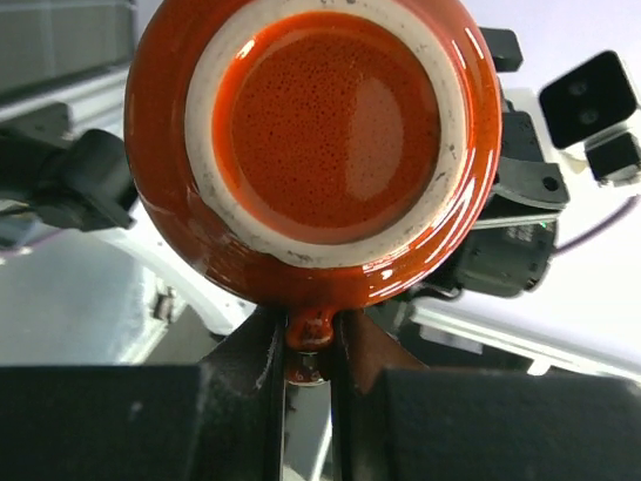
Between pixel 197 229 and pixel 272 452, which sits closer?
pixel 272 452

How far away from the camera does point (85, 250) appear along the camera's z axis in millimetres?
628

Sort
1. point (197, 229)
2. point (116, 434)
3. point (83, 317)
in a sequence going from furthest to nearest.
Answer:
point (83, 317) > point (197, 229) > point (116, 434)

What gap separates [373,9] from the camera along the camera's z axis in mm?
87

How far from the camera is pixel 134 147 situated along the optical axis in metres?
0.099

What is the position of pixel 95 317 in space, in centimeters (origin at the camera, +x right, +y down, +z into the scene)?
(-34.9, 11.9, 71.1)

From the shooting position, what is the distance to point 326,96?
0.311 ft

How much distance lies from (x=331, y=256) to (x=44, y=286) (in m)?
0.583

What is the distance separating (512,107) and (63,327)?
63.0 centimetres

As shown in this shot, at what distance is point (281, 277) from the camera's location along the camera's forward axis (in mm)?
102

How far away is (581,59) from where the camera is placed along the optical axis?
536mm

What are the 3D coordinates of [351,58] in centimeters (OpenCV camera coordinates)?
(0.6, -3.7, 9.2)

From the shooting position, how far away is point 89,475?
3.0 cm

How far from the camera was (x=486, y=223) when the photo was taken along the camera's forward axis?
0.218 meters

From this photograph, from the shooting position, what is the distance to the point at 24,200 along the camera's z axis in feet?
1.349

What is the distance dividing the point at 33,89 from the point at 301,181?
1.577 feet

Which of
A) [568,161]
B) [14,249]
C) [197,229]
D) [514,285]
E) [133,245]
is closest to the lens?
[197,229]

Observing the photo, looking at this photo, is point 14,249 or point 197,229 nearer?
point 197,229

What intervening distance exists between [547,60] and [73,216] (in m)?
0.543

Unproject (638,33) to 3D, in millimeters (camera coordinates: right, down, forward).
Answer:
(356, -233, 509)

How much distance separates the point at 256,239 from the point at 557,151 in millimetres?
215

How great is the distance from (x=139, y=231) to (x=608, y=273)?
653 mm

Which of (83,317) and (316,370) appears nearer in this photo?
(316,370)
